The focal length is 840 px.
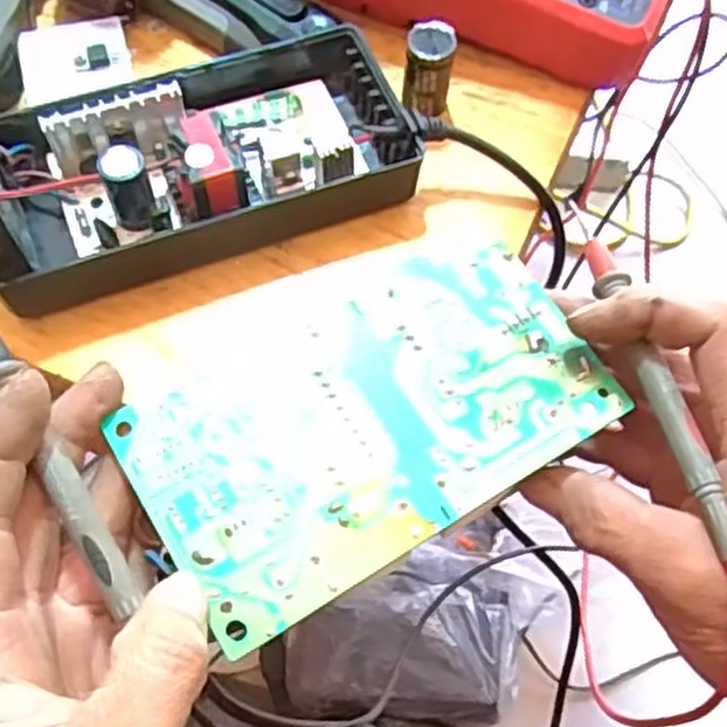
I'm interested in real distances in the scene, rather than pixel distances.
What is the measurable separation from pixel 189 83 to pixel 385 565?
0.766 feet

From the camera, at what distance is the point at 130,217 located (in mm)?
344

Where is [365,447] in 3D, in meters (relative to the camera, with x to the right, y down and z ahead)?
(0.001, 0.028, 0.279)

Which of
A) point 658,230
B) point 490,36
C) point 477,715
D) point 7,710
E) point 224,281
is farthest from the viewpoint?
point 658,230

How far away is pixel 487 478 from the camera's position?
0.903 ft

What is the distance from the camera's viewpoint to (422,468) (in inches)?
10.87

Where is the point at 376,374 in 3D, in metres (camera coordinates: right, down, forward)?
(0.005, 0.004, 0.290)

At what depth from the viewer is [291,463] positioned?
27.6 centimetres

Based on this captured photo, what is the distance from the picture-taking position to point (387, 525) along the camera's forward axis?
0.880ft

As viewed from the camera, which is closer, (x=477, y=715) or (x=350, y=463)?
(x=350, y=463)

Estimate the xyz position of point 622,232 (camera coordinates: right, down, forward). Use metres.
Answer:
(0.313, -0.159, 1.014)

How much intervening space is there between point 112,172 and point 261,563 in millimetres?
163

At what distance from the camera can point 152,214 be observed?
1.135 feet

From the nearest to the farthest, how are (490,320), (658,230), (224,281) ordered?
(490,320), (224,281), (658,230)

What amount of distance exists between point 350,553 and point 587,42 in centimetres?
26.3

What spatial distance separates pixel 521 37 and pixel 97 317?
23.4cm

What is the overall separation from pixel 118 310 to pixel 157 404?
8.3 cm

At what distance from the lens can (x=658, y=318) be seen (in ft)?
0.887

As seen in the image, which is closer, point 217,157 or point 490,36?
point 217,157

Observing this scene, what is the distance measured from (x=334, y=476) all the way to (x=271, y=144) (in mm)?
169

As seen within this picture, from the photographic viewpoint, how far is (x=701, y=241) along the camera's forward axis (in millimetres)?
1035

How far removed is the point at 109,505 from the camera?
276mm

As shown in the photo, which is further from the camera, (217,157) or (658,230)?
(658,230)
